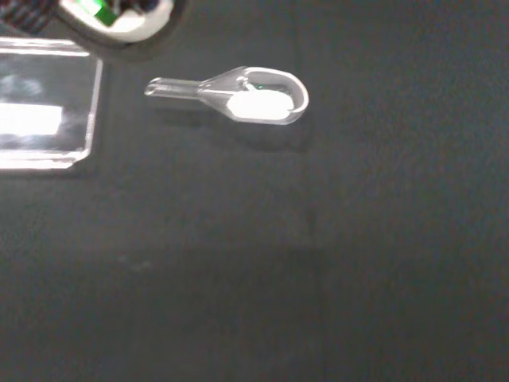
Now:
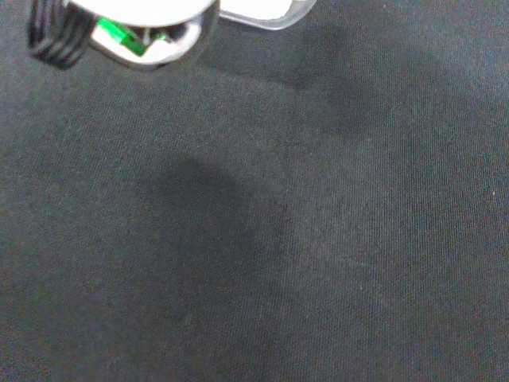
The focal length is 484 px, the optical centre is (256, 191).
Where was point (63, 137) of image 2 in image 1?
[203, 198]
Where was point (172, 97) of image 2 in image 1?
[246, 169]
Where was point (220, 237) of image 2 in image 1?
[286, 231]
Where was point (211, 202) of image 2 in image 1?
[277, 216]
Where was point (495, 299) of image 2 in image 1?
[418, 237]
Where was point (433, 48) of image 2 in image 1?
[369, 116]
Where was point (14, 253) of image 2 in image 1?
[200, 253]
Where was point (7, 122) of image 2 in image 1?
[177, 196]
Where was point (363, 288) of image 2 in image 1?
[355, 242]
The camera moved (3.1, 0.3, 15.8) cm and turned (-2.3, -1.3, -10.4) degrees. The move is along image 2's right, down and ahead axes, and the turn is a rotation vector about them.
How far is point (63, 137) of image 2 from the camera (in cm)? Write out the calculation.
In image 1: (203, 198)
Lens distortion: small
Without the rotation = (203, 198) rotated by (2.3, 1.3, 10.4) degrees = (215, 170)
Shift in x = 215 − 63 = 152 px
Pixels from centre = 215 − 256 = -41 px
Depth = (focal length × move right − pixels from centre × move ahead) ÷ shift = (484 × 3.1 − (-41) × 15.8) ÷ 152 = (1500.4 − (-647.8)) ÷ 152 = 2148.2 ÷ 152 = 14.1 cm
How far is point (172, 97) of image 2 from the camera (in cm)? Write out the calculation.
In image 1: (246, 169)
Lens distortion: small
Without the rotation = (246, 169) rotated by (2.3, 1.3, 10.4) degrees = (263, 149)
Shift in x = 263 − 172 = 91 px
Pixels from centre = 263 − 256 = 7 px
Depth = (focal length × move right − pixels from centre × move ahead) ÷ shift = (484 × 3.1 − 7 × 15.8) ÷ 91 = (1500.4 − 110.6) ÷ 91 = 1389.8 ÷ 91 = 15.3 cm
